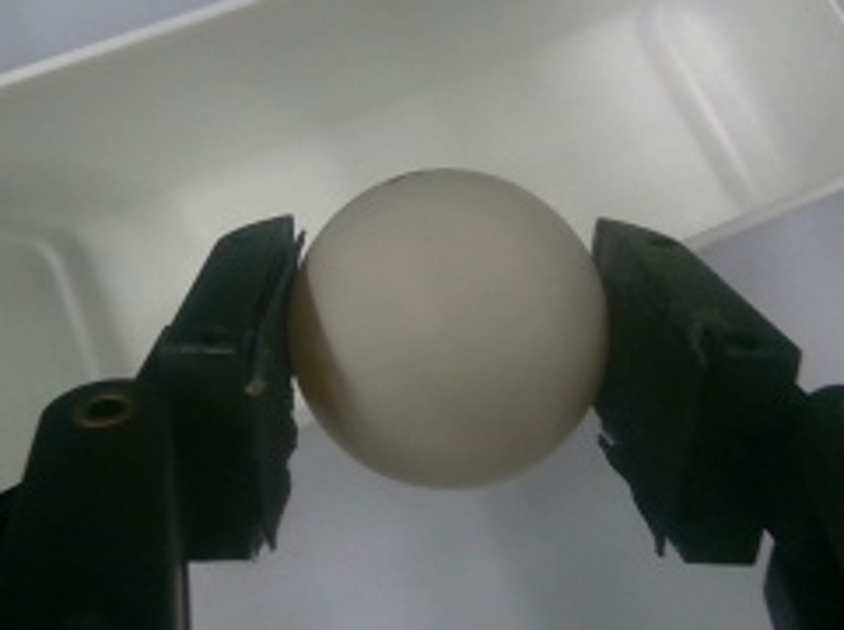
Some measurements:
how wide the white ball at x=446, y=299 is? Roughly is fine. 4 centimeters.
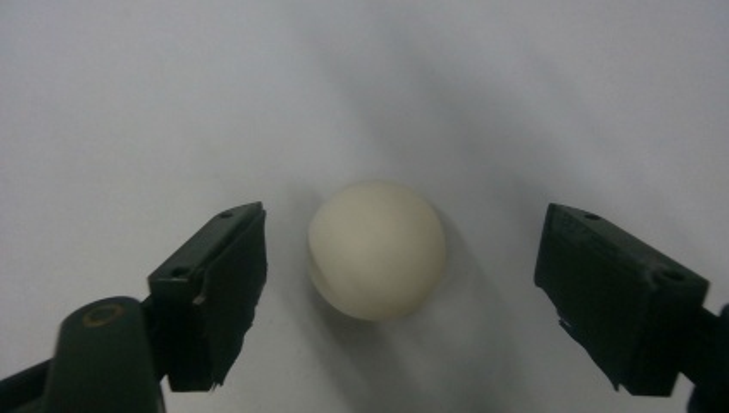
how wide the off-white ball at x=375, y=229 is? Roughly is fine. 4 centimeters.
